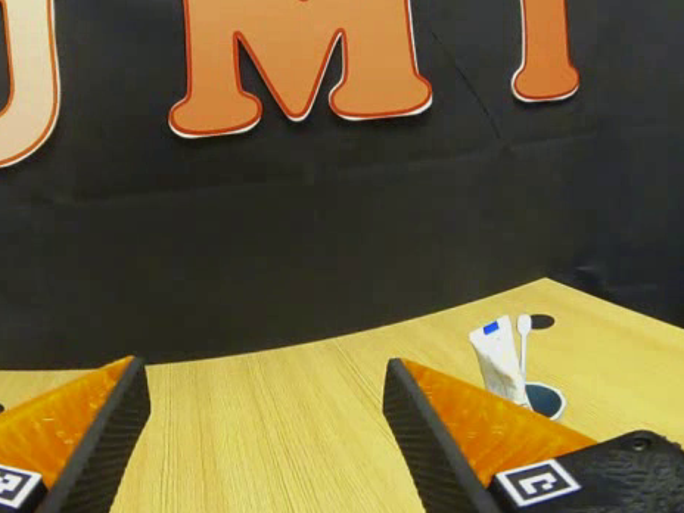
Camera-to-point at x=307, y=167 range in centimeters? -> 47.4
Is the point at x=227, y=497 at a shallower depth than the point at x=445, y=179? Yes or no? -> yes
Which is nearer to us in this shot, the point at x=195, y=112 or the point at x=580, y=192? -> point at x=195, y=112
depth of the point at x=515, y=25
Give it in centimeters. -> 46.9
